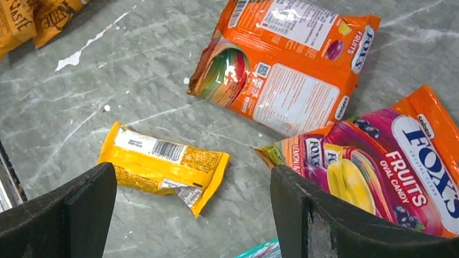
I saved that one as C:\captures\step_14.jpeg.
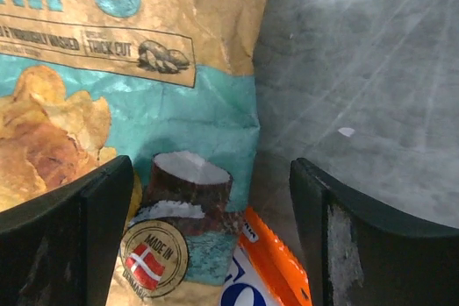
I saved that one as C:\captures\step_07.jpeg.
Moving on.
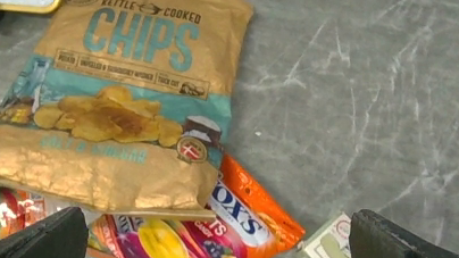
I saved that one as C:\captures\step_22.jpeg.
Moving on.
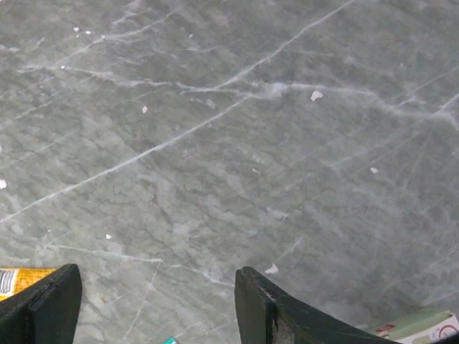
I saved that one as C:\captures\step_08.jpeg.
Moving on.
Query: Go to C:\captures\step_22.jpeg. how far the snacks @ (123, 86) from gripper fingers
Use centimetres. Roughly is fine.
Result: about 32 centimetres
